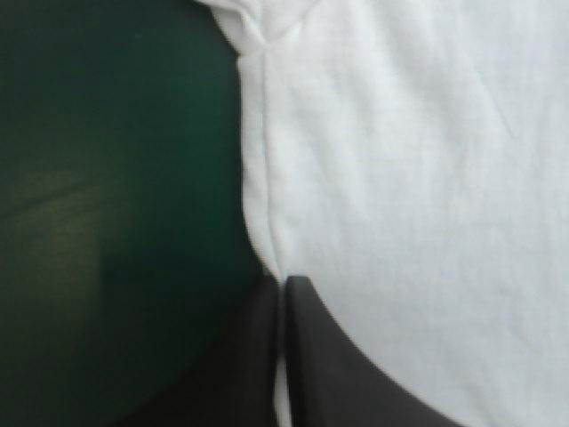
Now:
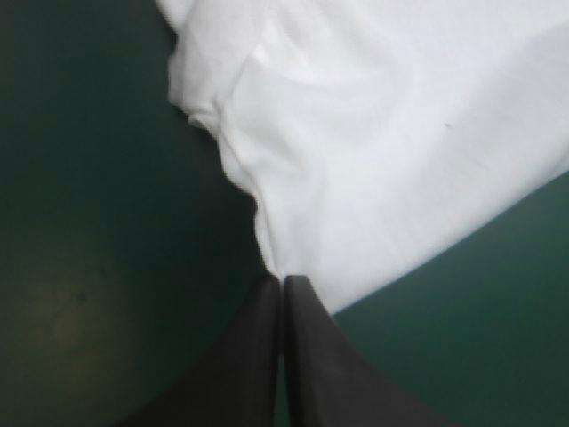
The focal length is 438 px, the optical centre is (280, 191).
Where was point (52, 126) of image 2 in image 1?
[69, 273]
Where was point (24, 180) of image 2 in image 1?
[13, 342]
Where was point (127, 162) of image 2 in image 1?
[171, 346]
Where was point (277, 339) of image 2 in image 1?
on the gripper
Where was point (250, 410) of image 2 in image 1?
on the gripper
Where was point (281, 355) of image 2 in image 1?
on the gripper
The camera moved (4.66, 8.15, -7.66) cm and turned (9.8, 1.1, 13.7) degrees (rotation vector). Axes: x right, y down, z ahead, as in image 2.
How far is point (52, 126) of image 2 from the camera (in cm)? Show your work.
Match in image 1: (69, 273)
Lens distortion: small
Without the rotation = (69, 273) rotated by (-9.8, -1.1, -13.7) degrees = (82, 408)
Disparity in y = 408 − 126 = 282 px
Pixels from centre = 408 − 191 = 217 px
Depth = (focal length × move down − pixels from centre × move ahead) ÷ disparity = (438 × 8.15 − 217 × (-7.66)) ÷ 282 = (3569.7 − (-1662.22)) ÷ 282 = 5231.92 ÷ 282 = 18.6 cm
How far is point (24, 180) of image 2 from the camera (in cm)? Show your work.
Match in image 1: (13, 342)
Lens distortion: small
Without the rotation = (13, 342) rotated by (-9.8, -1.1, -13.7) degrees = (33, 503)
Disparity in y = 503 − 180 = 323 px
Pixels from centre = 503 − 191 = 312 px
Depth = (focal length × move down − pixels from centre × move ahead) ÷ disparity = (438 × 8.15 − 312 × (-7.66)) ÷ 323 = (3569.7 − (-2389.92)) ÷ 323 = 5959.62 ÷ 323 = 18.5 cm
